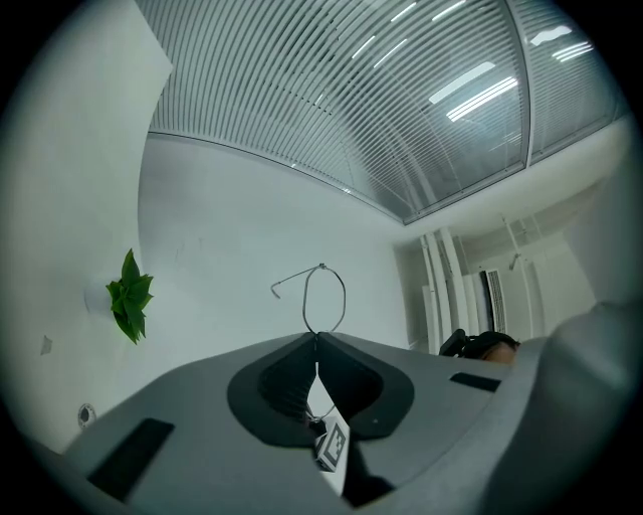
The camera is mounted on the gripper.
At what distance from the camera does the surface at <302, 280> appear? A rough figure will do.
3 ft

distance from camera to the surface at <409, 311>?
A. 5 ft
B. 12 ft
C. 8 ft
A

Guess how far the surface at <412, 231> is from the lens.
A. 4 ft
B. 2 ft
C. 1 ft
A

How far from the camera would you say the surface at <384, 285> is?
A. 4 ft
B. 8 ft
A

